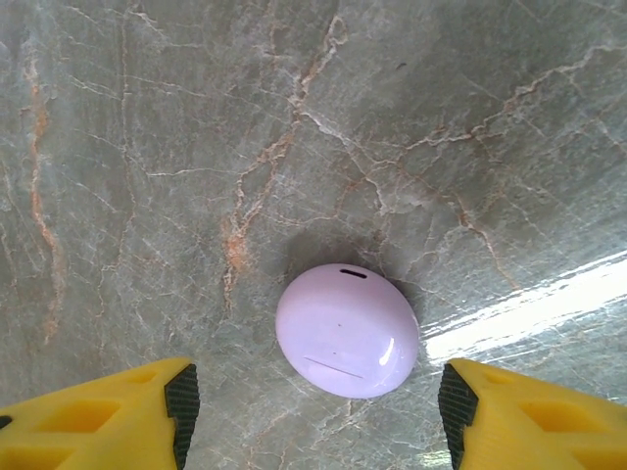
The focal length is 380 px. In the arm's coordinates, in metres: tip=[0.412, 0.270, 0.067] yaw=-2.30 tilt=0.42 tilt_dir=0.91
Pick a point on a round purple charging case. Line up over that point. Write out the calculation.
Round purple charging case: pixel (347, 330)
Where the gripper would land: (353, 313)
Gap right in the image ≈ -0.001 m
Gap up in the image ≈ -0.006 m
Image right, in the arm's axes = (cos(yaw), sin(yaw)) = (cos(-2.30), sin(-2.30)) = (-0.666, -0.746)
Image up, in the arm's axes = (-sin(yaw), cos(yaw)) = (0.746, -0.666)
Move = gap right * image right + gap up * image up = -0.001 * (-0.666, -0.746) + (-0.006) * (0.746, -0.666) = (-0.004, 0.005) m
Goal = tip + move = (0.412, 0.270) + (-0.004, 0.005) = (0.408, 0.275) m
Distance to move = sqrt((-0.004)^2 + 0.005^2) = 0.006 m
Lined up before the move (within 0.02 m)? 0.006 < 0.02, so yes
